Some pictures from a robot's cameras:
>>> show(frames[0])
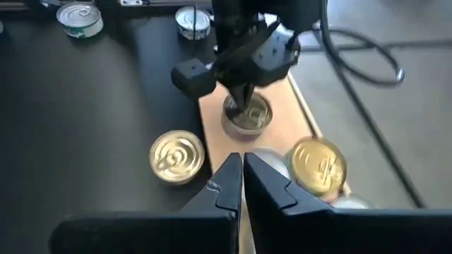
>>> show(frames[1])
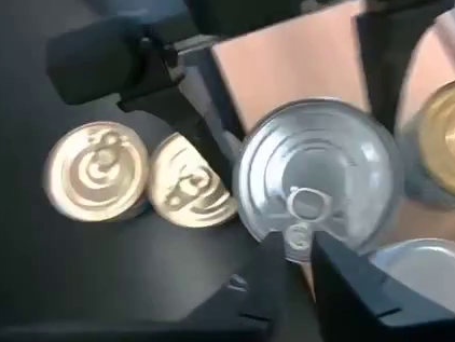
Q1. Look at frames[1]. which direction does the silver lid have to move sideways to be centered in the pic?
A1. left

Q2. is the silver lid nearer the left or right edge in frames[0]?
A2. left

